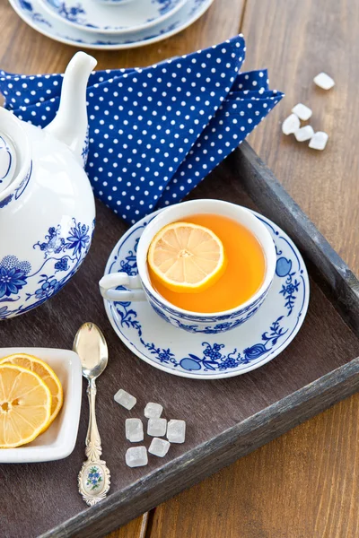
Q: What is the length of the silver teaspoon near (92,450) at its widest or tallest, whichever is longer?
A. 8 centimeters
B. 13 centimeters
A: B. 13 centimeters
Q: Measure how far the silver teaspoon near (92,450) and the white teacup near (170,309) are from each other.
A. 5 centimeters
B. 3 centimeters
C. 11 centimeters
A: C. 11 centimeters
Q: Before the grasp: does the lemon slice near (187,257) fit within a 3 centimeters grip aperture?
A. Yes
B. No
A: B. No
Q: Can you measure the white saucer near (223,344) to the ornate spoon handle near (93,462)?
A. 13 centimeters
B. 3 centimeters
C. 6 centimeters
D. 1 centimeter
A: A. 13 centimeters
